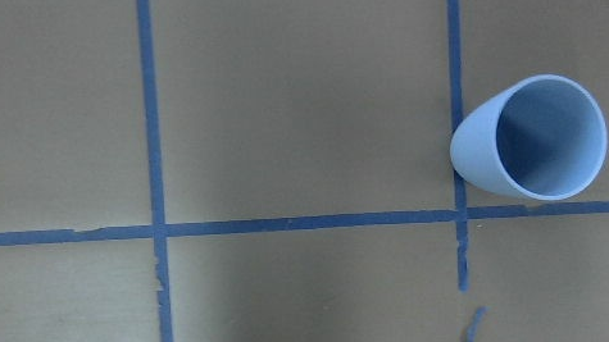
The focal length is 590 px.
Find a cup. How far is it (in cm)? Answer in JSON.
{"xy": [536, 141], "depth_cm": 45.8}
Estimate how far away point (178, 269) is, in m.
0.467
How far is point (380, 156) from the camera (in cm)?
47.7
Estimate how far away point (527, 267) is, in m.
0.492
